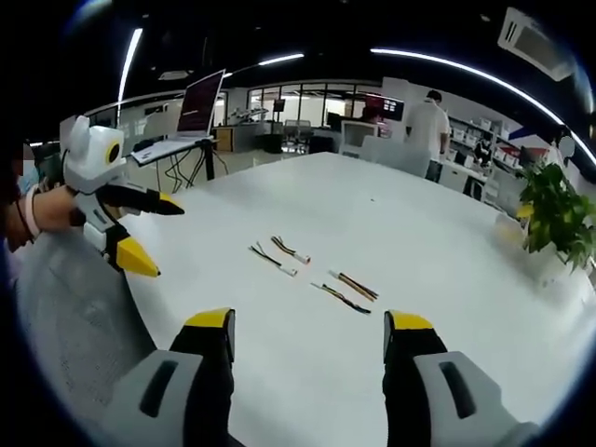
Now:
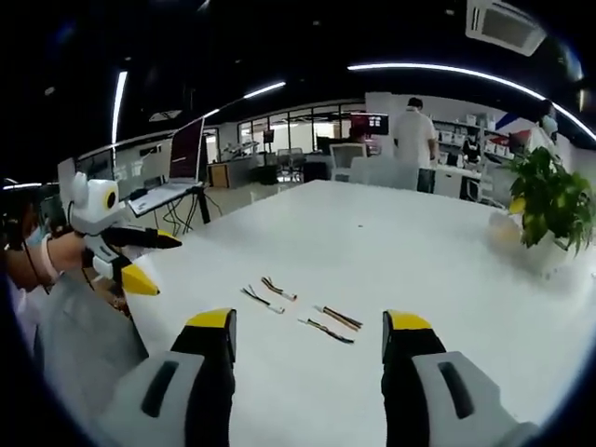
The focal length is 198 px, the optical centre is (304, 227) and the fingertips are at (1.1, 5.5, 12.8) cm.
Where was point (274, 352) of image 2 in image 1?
[285, 317]
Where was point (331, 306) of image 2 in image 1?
[347, 274]
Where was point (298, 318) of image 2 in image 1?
[312, 281]
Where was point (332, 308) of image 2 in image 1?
[348, 275]
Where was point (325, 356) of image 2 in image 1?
[338, 323]
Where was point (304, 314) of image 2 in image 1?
[318, 278]
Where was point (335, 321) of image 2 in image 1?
[351, 289]
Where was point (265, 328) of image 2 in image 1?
[275, 289]
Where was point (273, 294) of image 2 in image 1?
[284, 255]
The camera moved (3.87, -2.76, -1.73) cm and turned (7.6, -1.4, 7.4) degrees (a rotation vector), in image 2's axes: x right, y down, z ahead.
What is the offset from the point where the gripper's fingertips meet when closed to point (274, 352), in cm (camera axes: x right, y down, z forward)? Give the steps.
Same point in image 1: (285, 317)
Lens distortion: too large to triangulate
Depth by eye: about 22.7 cm
Right of the camera: about -4.1 cm
Down from the camera: about 16.9 cm
From the fingertips = (right, down, depth) - fingertips = (-4.1, 16.9, 22.7) - (1.1, 5.5, 12.8) = (-5.2, 11.4, 9.9) cm
Between the fingers? no
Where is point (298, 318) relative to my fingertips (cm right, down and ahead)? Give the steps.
Same point in image 1: (312, 281)
Lens distortion: small
Corrected for the turn = (312, 281) rotated by (-7.6, 1.4, -7.4) degrees = (326, 309)
Disparity in x = 326 - 298 = 28 px
Pixels from centre = 326 - 304 = 22 px
Depth = (focal length * move right - pixels from centre * move ahead) / disparity = (198 * 3.87 - 22 * (-1.73)) / 28 = (766.26 - (-38.06)) / 28 = 804.32 / 28 = 28.7 cm
Right of the camera: about -0.9 cm
Down from the camera: about 14.1 cm
From the fingertips = (right, down, depth) - fingertips = (-0.9, 14.1, 28.7) - (1.1, 5.5, 12.8) = (-2.0, 8.6, 15.9) cm
Between the fingers? no
